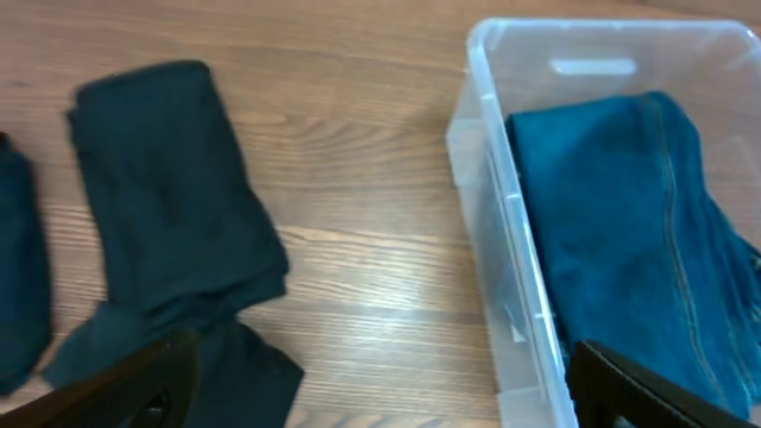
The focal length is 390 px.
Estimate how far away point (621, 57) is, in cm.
34.6
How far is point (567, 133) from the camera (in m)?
0.364
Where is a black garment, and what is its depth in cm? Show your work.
Location: (25, 271)
Edge pixels: (25, 159), (25, 381)
Span in pixels = 381 − 159 = 222 px
True span ≈ 18.9 cm
Distance = focal length × true span ÷ span in pixels = 390 × 18.9 ÷ 222 = 33.2 cm
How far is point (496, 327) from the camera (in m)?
0.353
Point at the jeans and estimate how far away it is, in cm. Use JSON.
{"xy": [648, 262], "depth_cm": 33.4}
